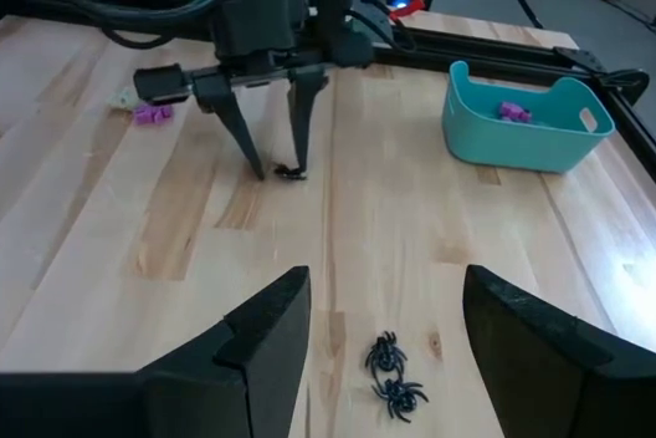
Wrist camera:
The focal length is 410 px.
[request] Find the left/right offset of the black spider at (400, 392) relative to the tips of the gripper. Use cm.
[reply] Right: 1.6 centimeters.
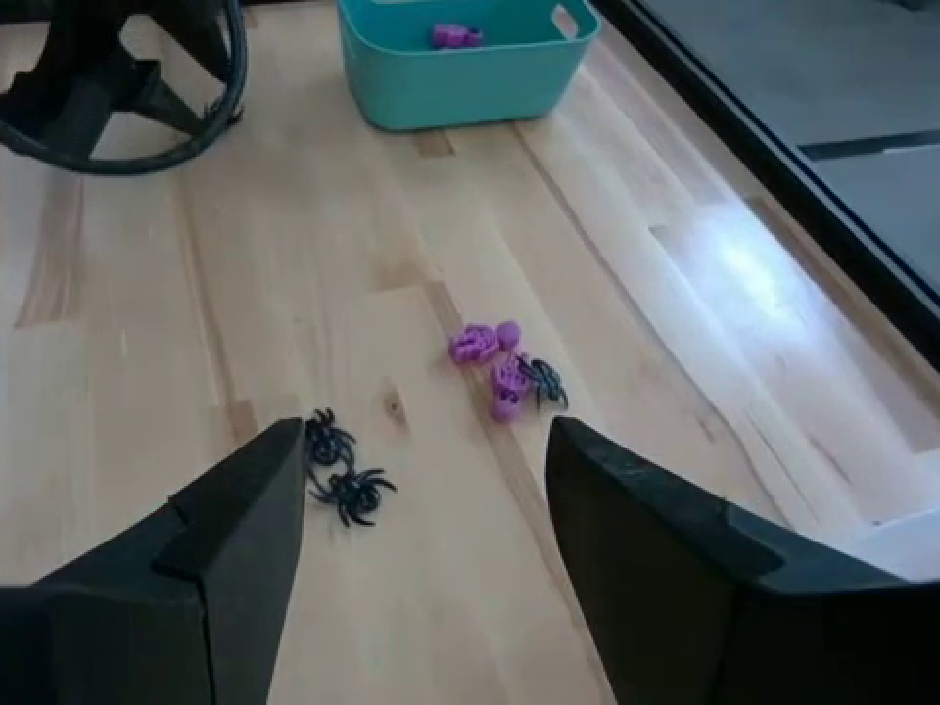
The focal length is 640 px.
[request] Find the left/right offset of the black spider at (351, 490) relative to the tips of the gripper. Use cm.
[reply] Left: 2.2 centimeters.
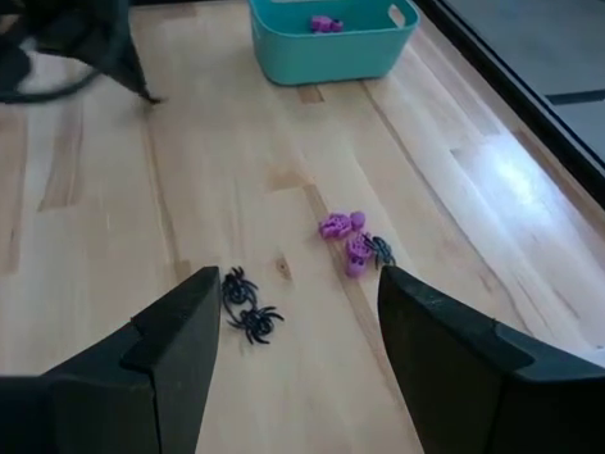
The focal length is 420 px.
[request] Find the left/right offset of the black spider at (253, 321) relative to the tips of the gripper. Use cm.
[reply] Left: 2.0 centimeters.
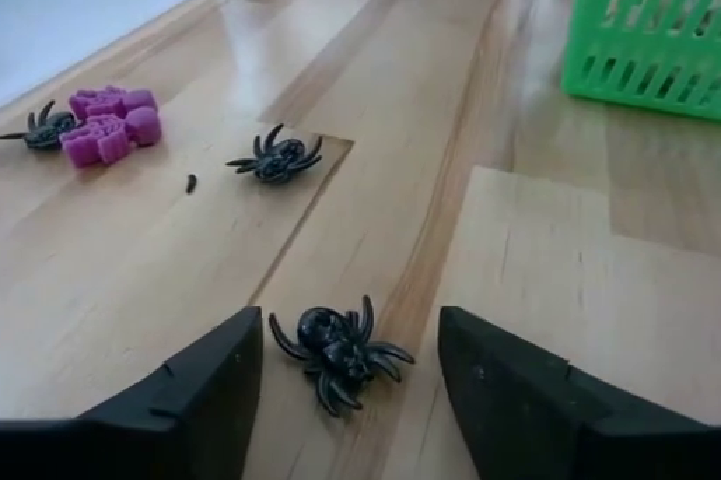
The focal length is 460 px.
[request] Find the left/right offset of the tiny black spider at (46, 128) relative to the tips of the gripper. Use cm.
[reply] Left: 11.4 centimeters.
